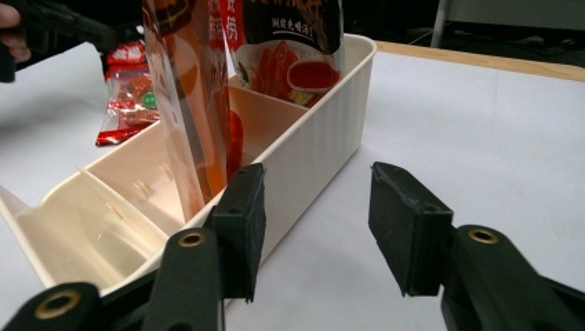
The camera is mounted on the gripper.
What's the distance from my viewpoint to the spot at pixel (487, 204)? Report lengths in millimetres.
216
If I'm looking through this camera, how far away is the spot at pixel (566, 200)? Report lengths in millimetres.
212
Locate the cream bin and estimate the distance from the camera (millimetres). If something is missing from the image, reply "none".
(324, 131), 187 mm
